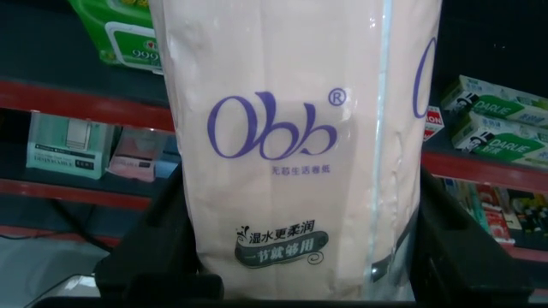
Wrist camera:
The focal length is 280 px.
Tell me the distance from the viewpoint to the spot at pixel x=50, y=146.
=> 68.7cm
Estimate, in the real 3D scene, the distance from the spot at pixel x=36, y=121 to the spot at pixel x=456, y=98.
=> 89.9cm
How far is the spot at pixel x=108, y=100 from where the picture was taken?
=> 37.7cm
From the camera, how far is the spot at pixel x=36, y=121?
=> 68.3cm
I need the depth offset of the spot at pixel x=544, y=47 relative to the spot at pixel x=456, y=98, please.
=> 14.8cm
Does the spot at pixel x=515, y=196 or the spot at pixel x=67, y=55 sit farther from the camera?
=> the spot at pixel x=515, y=196
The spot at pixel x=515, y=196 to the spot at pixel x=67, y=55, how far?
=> 122.1cm
